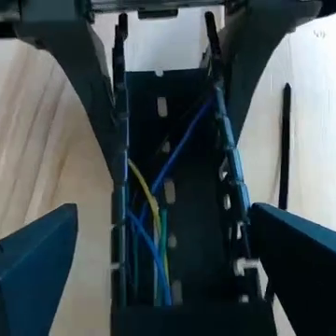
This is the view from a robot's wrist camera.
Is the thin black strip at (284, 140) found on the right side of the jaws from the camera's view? yes
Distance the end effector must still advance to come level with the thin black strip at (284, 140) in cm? 6.4
